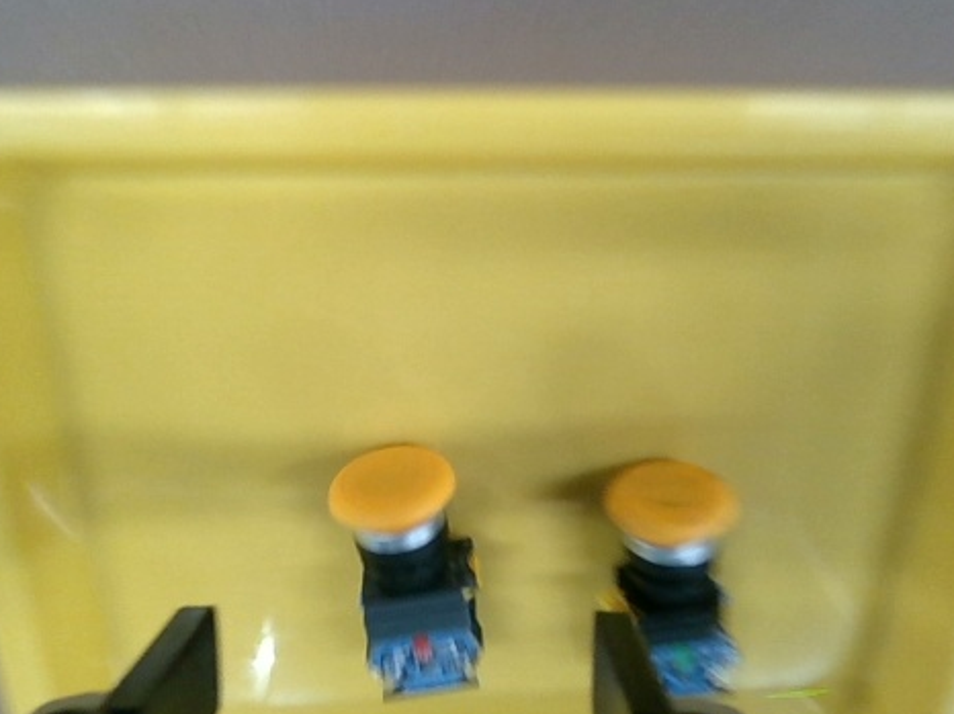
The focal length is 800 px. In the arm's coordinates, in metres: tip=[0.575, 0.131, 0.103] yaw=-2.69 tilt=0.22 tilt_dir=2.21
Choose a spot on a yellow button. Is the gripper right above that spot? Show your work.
Yellow button: at (389, 489)
Going straight down, the gripper lands at: (416, 461)
Error right in the image ~ -0.007 m
Error up in the image ~ -0.005 m
Image right, in the arm's axes = (cos(yaw), sin(yaw)) = (cos(-2.69), sin(-2.69)) = (-0.900, -0.436)
Image up, in the arm's axes = (-sin(yaw), cos(yaw)) = (0.436, -0.900)
Move = error right * image right + error up * image up = -0.007 * (-0.900, -0.436) + (-0.005) * (0.436, -0.900) = (0.004, 0.008) m
Goal = tip + move = (0.575, 0.131) + (0.004, 0.008) = (0.579, 0.139) m
Distance to move = sqrt(0.004**2 + 0.008**2) = 0.009 m
Lined up (within 0.02 m)? 0.009 < 0.02, so yes
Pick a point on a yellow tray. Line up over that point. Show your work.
Yellow tray: at (170, 301)
Going straight down, the gripper lands at: (416, 461)
Error right in the image ~ -0.072 m
Error up in the image ~ 0.049 m
Image right, in the arm's axes = (cos(yaw), sin(yaw)) = (cos(-2.69), sin(-2.69)) = (-0.900, -0.436)
Image up, in the arm's axes = (-sin(yaw), cos(yaw)) = (0.436, -0.900)
Move = error right * image right + error up * image up = -0.072 * (-0.900, -0.436) + 0.049 * (0.436, -0.900) = (0.086, -0.013) m
Goal = tip + move = (0.575, 0.131) + (0.086, -0.013) = (0.661, 0.118) m
Distance to move = sqrt(0.086**2 + (-0.013)**2) = 0.087 m
Lined up to begin with (within 0.02 m)? 0.087 >= 0.02, so no
